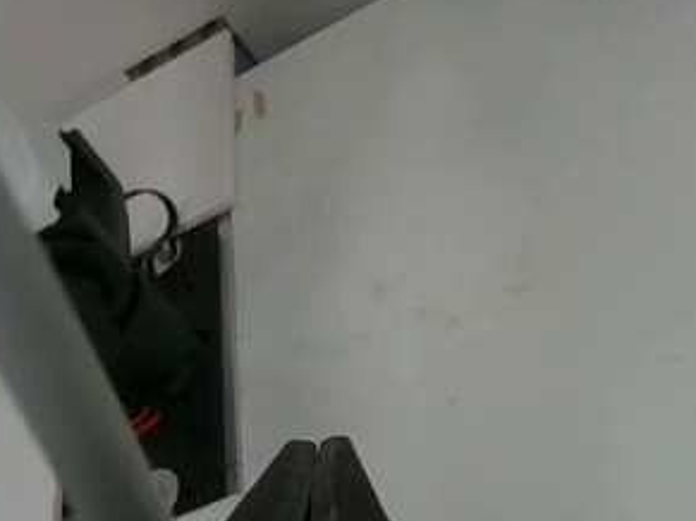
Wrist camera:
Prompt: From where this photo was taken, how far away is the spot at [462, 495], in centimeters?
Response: 40

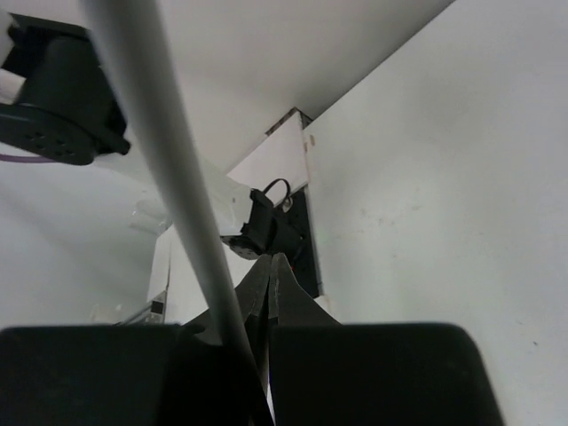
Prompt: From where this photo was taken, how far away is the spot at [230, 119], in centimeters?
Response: 73

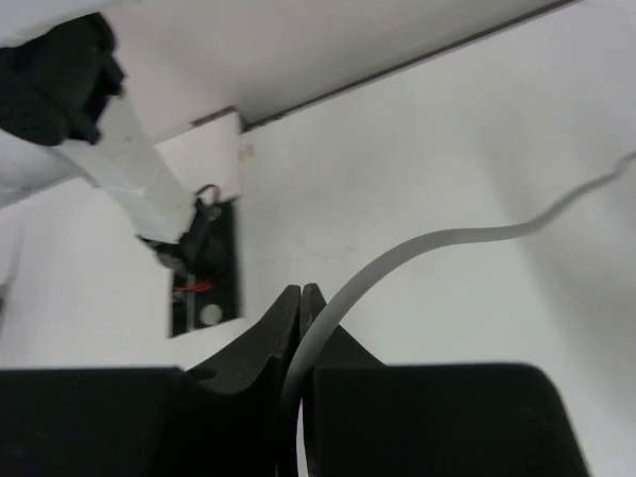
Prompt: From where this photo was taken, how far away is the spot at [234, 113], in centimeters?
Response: 76

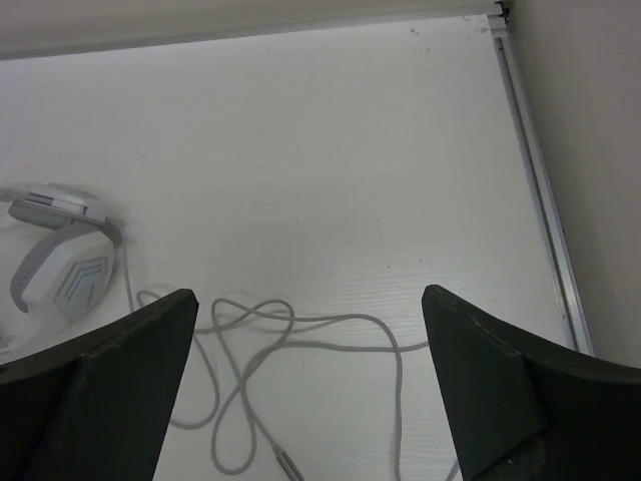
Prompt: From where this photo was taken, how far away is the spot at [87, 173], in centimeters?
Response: 54

